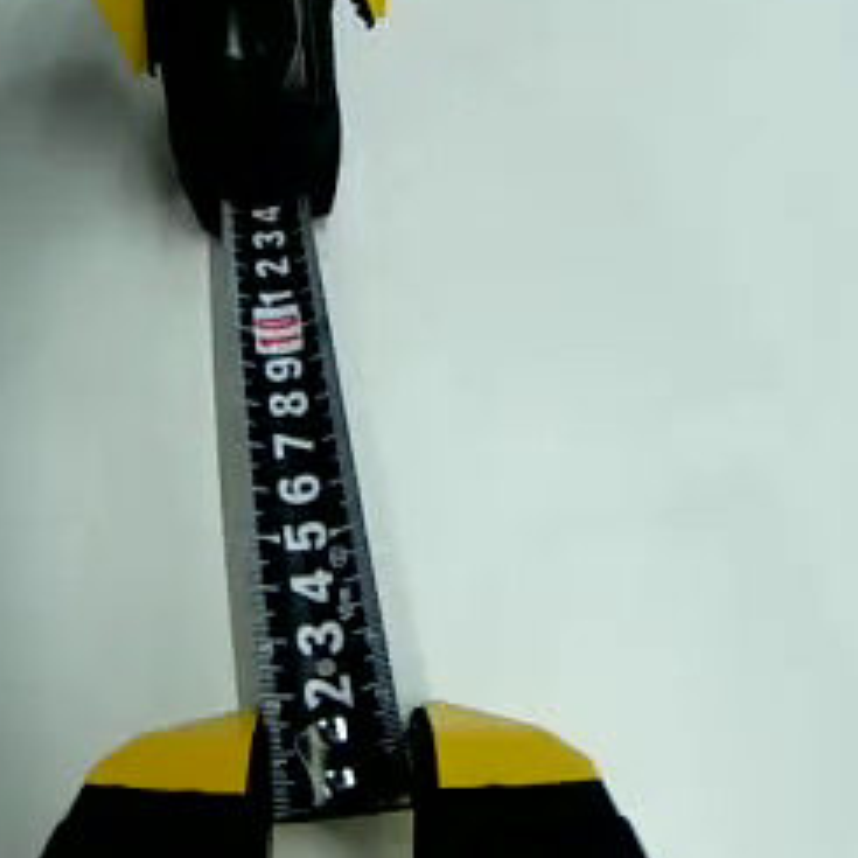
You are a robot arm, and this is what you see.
> need width of the black tape measure at 330,709
a: 24 mm
b: 39 mm
a
